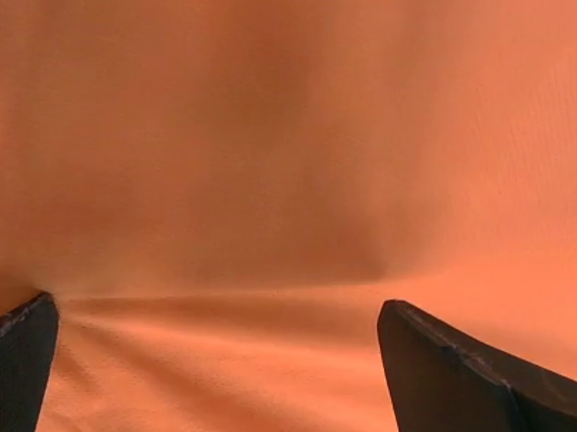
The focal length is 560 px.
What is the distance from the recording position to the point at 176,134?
13.2cm

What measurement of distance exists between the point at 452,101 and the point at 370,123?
0.070ft

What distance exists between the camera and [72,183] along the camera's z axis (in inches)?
5.13

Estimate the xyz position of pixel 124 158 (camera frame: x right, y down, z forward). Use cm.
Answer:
(-3.9, -1.4, 13.1)

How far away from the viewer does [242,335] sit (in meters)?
0.161

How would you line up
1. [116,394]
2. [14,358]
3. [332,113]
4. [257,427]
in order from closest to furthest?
1. [14,358]
2. [332,113]
3. [116,394]
4. [257,427]

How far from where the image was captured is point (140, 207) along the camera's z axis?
0.138 meters

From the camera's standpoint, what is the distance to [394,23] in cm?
13.3

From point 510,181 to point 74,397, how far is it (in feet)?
0.460

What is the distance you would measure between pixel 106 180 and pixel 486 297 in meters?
0.122

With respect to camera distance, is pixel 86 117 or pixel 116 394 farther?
pixel 116 394

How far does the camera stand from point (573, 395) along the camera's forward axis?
0.286 feet

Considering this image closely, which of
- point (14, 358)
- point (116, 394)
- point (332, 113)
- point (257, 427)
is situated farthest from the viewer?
point (257, 427)

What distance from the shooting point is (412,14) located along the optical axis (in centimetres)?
13.3

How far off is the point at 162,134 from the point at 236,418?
10.0cm

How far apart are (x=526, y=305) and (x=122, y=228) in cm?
13.1

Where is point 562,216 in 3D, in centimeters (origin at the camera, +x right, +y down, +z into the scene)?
(8.0, 0.0, 17.3)

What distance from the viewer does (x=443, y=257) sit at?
0.169 m

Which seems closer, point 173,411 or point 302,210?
point 302,210

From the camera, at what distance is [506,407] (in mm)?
87

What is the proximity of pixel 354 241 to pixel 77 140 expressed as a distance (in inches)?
3.08

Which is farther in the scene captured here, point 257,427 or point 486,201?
point 257,427

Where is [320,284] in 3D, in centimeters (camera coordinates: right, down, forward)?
(0.9, 2.0, 16.2)
